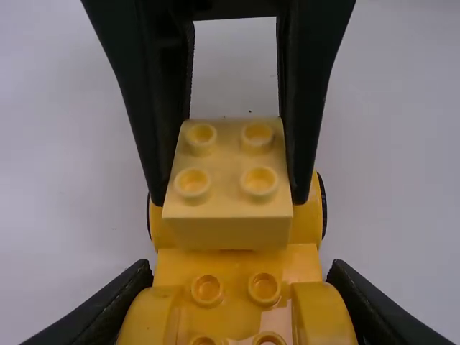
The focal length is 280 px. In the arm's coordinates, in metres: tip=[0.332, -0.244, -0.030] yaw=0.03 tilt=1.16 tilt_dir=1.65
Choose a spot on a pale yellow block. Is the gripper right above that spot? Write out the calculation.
Pale yellow block: pixel (228, 228)
Where the gripper would land: (237, 277)
Error right in the image: about 0.000 m
Error up in the image: about 0.003 m
Image right, in the arm's axes = (cos(yaw), sin(yaw)) = (cos(0.03), sin(0.03)) = (1.000, 0.030)
Image up, in the arm's axes = (-sin(yaw), cos(yaw)) = (-0.030, 1.000)
Move = error right * image right + error up * image up = 0.000 * (1.000, 0.030) + 0.003 * (-0.030, 1.000) = (0.000, 0.003) m
Goal = tip + move = (0.332, -0.244) + (0.000, 0.003) = (0.332, -0.241) m
Length of the move = sqrt(0.000^2 + 0.003^2) = 0.003 m
Lined up (within 0.02 m)? 0.003 < 0.02, so yes
